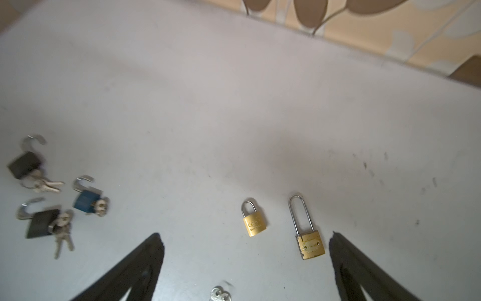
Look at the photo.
**Question:** If the picture were rotated 90 degrees clockwise, would the brass padlock at <254, 222> appear below or above the small blue padlock at <91, 203>?
A: above
B: below
**Answer:** B

**Question:** Does moving the small blue padlock at <91, 203> a short way to the left in the image take it farther from the brass padlock at <254, 222>?
A: yes
B: no
**Answer:** A

